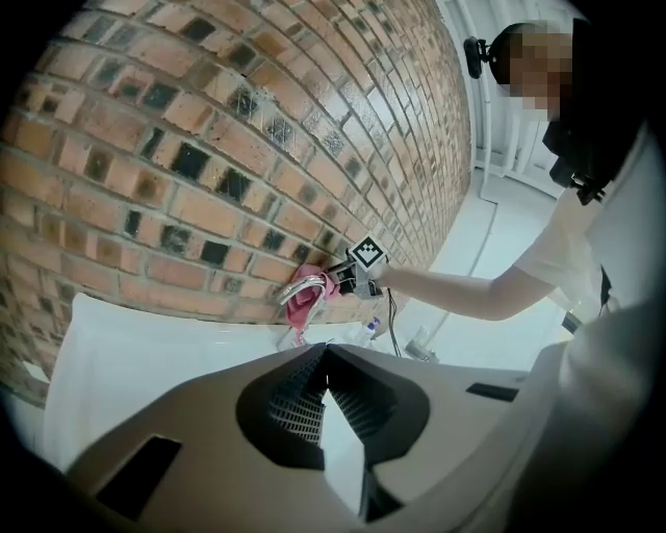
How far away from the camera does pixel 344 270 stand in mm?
374

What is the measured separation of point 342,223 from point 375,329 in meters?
0.514

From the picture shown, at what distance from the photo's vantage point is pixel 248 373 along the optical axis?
0.202 ft

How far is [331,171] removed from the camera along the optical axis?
0.311 metres

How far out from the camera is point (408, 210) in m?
0.603

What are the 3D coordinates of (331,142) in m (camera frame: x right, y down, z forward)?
(0.001, -0.249, 0.275)

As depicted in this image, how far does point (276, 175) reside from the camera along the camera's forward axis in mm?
250

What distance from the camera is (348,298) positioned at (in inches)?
24.84

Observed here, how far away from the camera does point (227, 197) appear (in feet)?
0.716

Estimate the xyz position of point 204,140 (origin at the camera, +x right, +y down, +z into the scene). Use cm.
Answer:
(-18.3, -17.9, 15.4)

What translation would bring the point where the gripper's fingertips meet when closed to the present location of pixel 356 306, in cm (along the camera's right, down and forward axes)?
(11.3, 15.2, 61.3)

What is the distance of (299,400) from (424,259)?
1.289 meters

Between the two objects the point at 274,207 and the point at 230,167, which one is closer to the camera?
the point at 230,167

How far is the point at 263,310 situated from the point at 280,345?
0.114 metres

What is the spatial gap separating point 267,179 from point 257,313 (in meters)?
0.317

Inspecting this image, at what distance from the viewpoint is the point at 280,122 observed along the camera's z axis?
203mm

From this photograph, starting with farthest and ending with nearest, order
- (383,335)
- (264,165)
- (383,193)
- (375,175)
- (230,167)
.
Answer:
(383,335) > (383,193) > (375,175) > (264,165) > (230,167)

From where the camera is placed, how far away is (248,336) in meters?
0.355

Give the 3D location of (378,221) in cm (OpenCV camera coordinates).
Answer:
(15.8, -14.1, 50.3)

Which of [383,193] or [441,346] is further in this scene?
[441,346]

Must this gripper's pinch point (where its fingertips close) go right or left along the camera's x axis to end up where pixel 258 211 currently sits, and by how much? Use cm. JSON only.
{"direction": "left", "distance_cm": 14.0}

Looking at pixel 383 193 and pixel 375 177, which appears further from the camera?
pixel 383 193

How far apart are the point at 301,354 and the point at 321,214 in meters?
0.312

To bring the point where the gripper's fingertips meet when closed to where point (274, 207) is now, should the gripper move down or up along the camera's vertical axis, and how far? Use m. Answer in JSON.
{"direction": "up", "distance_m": 0.159}

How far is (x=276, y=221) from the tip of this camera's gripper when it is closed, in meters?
0.257

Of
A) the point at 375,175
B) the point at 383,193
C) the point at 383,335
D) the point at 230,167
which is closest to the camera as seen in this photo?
the point at 230,167

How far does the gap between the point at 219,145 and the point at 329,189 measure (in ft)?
0.754
